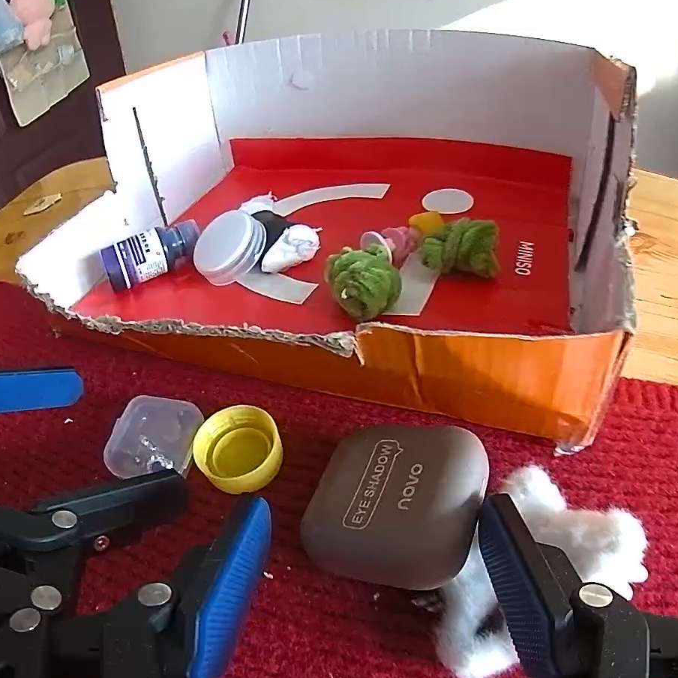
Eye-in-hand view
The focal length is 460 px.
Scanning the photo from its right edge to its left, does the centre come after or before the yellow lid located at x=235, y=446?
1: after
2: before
2
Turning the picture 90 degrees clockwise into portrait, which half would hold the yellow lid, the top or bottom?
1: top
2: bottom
1
